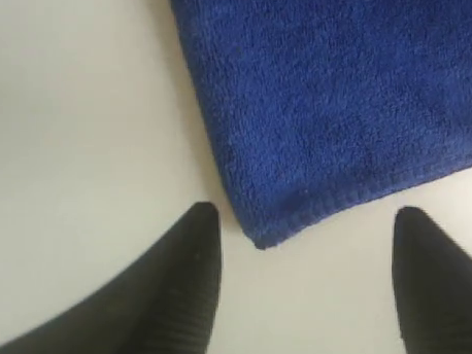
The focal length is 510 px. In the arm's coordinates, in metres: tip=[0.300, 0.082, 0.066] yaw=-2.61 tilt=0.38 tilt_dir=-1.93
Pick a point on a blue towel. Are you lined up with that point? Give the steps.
Blue towel: pixel (386, 37)
Spot straight below the gripper: (255, 184)
Error right in the image: about 0.046 m
Error up in the image: about 0.050 m
Image right, in the arm's axes = (cos(yaw), sin(yaw)) = (cos(-2.61), sin(-2.61)) = (-0.862, -0.507)
Image up, in the arm's axes = (-sin(yaw), cos(yaw)) = (0.507, -0.862)
Move = error right * image right + error up * image up = 0.046 * (-0.862, -0.507) + 0.050 * (0.507, -0.862) = (-0.014, -0.066) m
Target = tip + move = (0.300, 0.082) + (-0.014, -0.066) = (0.286, 0.016) m
Length of the move = sqrt((-0.014)^2 + (-0.066)^2) = 0.067 m
Lined up (within 0.02 m)? 0.067 >= 0.02, so no
